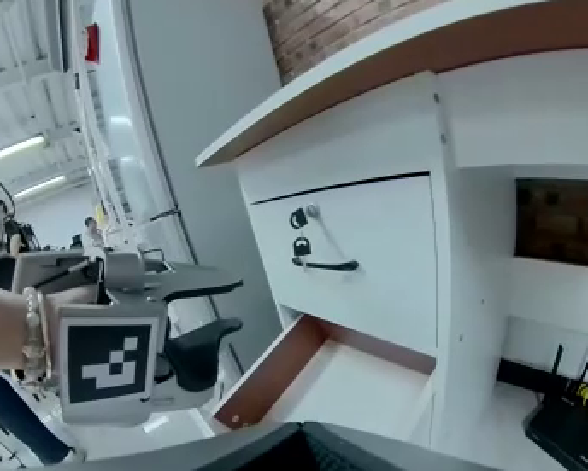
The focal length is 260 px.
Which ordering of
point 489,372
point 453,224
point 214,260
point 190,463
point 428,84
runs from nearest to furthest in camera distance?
point 190,463
point 428,84
point 453,224
point 489,372
point 214,260

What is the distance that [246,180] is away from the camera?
412 millimetres

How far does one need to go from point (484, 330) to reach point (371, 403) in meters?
0.219

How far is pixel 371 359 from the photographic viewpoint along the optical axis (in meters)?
0.428

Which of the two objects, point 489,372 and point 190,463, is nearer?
point 190,463

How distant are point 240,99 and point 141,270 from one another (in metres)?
0.800

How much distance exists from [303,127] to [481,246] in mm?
245

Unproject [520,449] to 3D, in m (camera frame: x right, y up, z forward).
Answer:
(0.546, -0.473, 0.344)

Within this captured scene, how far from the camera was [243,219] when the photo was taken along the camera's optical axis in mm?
817

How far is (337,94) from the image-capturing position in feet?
0.710

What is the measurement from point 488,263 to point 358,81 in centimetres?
28.0

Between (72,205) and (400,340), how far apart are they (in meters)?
7.111

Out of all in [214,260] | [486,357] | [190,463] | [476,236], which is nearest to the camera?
[190,463]

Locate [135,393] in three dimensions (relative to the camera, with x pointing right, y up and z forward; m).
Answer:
(-0.092, -0.085, 0.115)

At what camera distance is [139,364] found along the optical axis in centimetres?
11.7

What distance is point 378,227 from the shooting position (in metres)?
0.251

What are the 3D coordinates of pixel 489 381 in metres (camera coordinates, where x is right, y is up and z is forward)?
(0.476, -0.327, 0.457)

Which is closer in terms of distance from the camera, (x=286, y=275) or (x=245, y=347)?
(x=286, y=275)

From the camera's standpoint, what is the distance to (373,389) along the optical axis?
0.374 metres

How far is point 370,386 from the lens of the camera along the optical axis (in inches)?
14.99

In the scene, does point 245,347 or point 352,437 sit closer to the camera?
point 352,437

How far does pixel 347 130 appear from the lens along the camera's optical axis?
24.5 cm

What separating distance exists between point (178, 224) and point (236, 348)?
433mm
